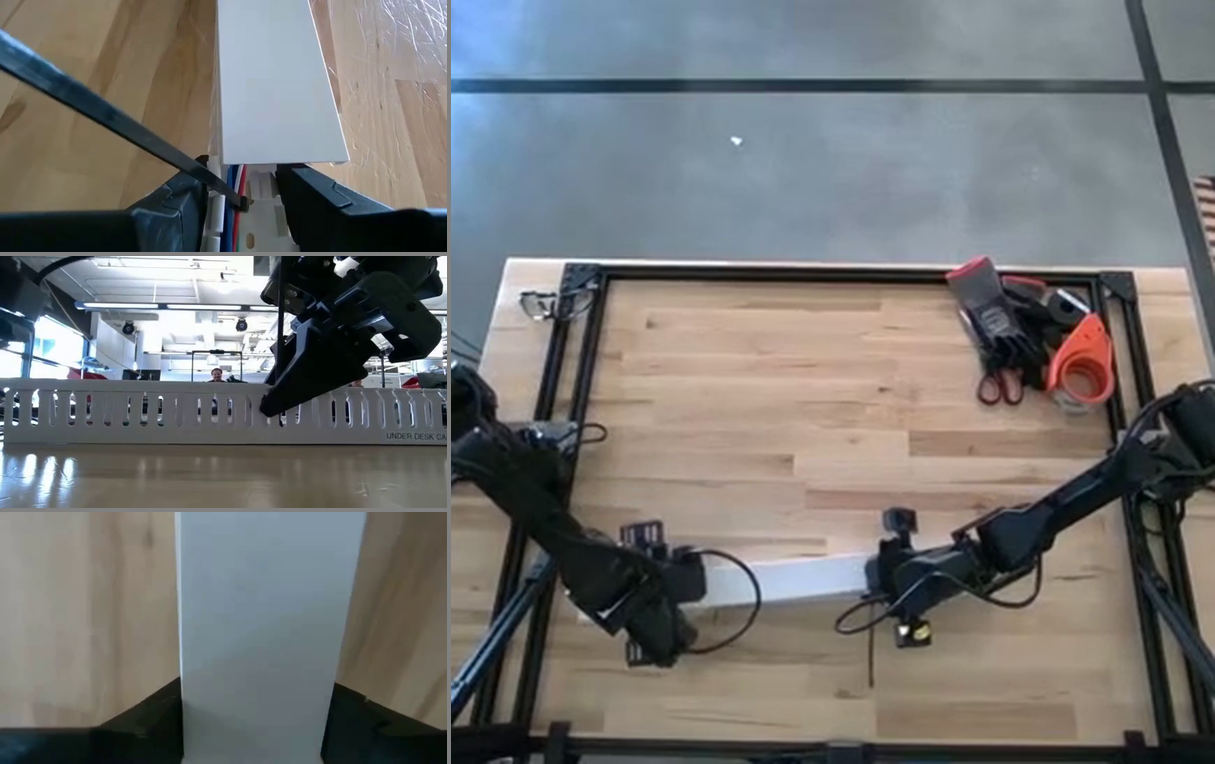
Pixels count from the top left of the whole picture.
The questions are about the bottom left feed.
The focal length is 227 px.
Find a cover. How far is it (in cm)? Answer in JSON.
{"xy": [266, 617], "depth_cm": 6.5}
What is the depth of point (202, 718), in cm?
7.6
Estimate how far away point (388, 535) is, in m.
0.113
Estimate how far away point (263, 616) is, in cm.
6.5
